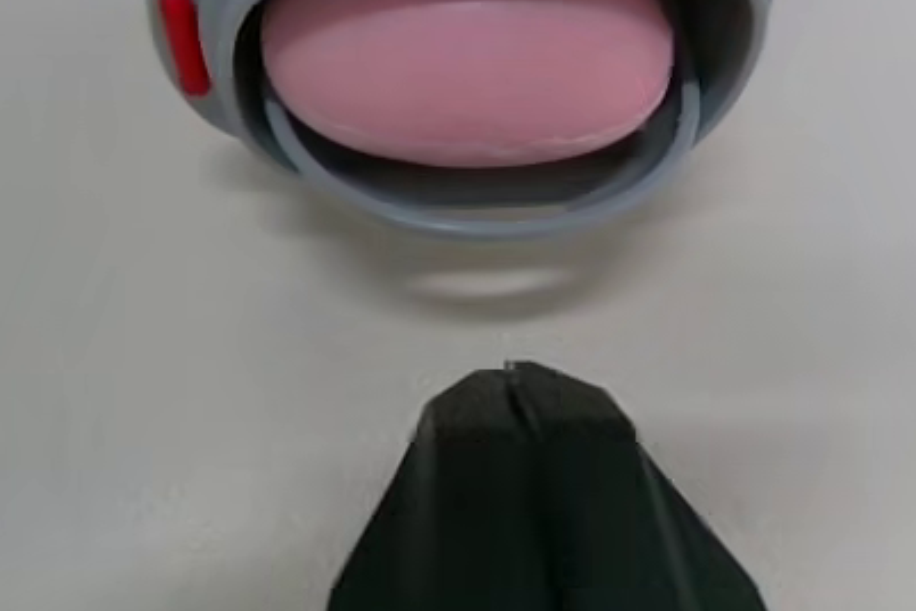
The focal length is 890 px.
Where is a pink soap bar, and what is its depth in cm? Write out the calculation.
Pixel: (468, 64)
Edges: (270, 82), (671, 70)
Apparent size = sqrt((671 - 270)**2 + (82 - 70)**2) = 401 px
Actual size ~ 4.2 cm
Distance = focal length * actual size / apparent size = 890 * 4.2 / 401 = 9.3 cm
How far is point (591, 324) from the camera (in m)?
0.115
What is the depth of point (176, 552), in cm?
10.5
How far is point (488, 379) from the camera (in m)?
0.105
